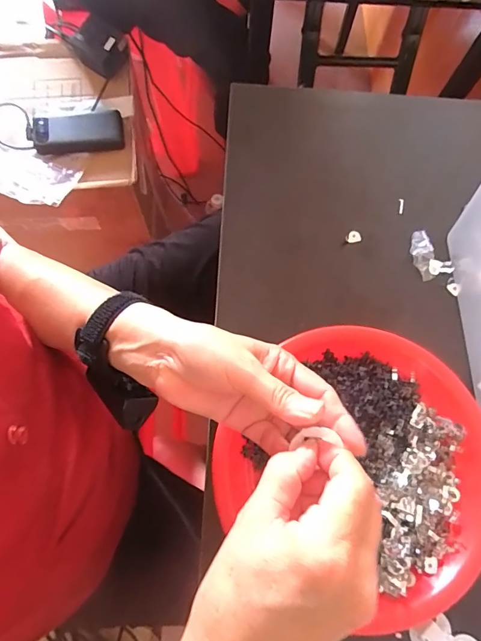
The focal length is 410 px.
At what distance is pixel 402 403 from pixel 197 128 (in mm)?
989

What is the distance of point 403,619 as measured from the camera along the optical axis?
1.001ft

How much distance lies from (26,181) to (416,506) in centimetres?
74.0

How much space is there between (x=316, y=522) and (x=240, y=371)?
97mm

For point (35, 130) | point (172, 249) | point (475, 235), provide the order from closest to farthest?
point (475, 235) → point (172, 249) → point (35, 130)

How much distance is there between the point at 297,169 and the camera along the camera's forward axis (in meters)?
0.462

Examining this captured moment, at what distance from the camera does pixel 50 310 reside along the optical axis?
32.2 cm

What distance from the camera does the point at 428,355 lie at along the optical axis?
0.362m

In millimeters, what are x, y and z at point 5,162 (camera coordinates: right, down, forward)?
(-412, -277, 710)

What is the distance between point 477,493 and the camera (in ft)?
1.109

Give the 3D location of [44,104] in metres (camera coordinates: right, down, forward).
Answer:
(-0.365, -0.401, 0.753)

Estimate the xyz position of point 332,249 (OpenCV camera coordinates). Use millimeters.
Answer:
(95, -73, 417)

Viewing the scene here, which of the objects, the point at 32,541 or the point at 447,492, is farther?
the point at 447,492

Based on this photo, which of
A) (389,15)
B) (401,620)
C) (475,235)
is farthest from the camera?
(389,15)

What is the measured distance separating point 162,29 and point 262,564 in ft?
2.945

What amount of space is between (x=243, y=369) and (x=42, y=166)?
649 mm

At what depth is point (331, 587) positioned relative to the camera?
16.8 cm

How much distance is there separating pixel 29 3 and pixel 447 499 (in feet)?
3.479

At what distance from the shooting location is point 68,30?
73.9 cm

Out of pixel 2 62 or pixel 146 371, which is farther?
pixel 2 62

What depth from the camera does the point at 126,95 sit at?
75.5 centimetres

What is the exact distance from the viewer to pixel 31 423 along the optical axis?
304 millimetres

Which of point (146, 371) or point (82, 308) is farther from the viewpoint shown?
point (82, 308)
